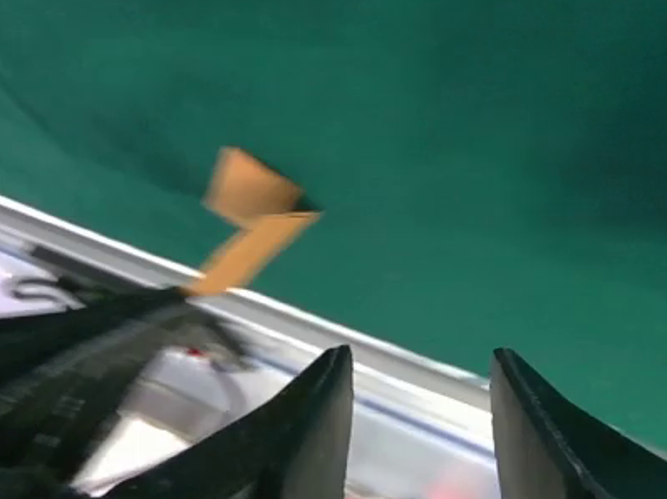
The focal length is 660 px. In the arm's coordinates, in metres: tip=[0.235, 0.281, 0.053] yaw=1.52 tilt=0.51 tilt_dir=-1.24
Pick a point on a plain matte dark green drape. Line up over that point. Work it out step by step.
Plain matte dark green drape: pixel (612, 119)
Going straight down, the gripper lands at: (500, 217)
Error right in the image ≈ 0.020 m
Error up in the image ≈ 0.046 m
Image right, in the arm's axes = (cos(yaw), sin(yaw)) = (cos(1.52), sin(1.52)) = (0.051, 0.999)
Image up, in the arm's axes = (-sin(yaw), cos(yaw)) = (-0.999, 0.051)
Move = error right · image right + error up · image up = 0.020 · (0.051, 0.999) + 0.046 · (-0.999, 0.051) = (-0.045, 0.022) m
Target = tip + move = (0.235, 0.281) + (-0.045, 0.022) = (0.190, 0.303) m
Length of the move = √((-0.045)² + 0.022²) = 0.050 m
Already lined up (within 0.02 m)? 0.050 ≥ 0.02, so no
